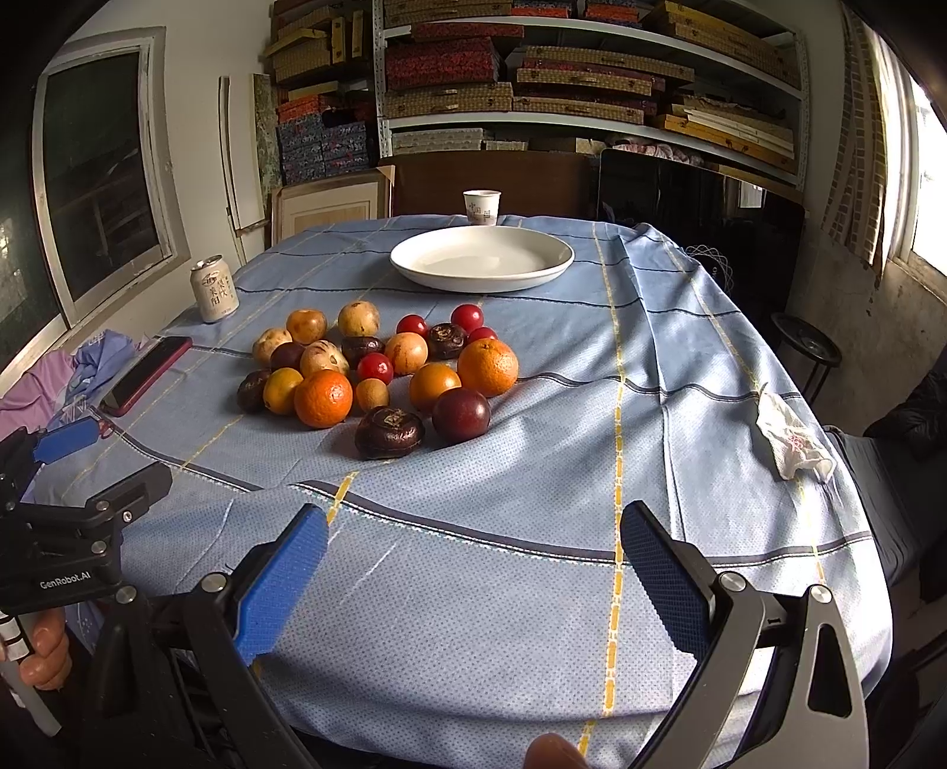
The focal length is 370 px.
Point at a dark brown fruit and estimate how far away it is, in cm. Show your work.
Pixel: (386, 433)
Edge pixels: (355, 432), (424, 432)
Size in the image = 424 - 355 = 69 px
True size: about 4.6 cm
Depth = focal length * true size / size in the image = 370 * 4.6 / 69 = 24.7 cm
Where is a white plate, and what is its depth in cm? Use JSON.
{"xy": [465, 260], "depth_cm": 52.0}
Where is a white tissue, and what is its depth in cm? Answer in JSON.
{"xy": [780, 436], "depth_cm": 22.3}
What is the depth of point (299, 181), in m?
1.453
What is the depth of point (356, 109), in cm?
129.9
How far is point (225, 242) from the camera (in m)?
1.264
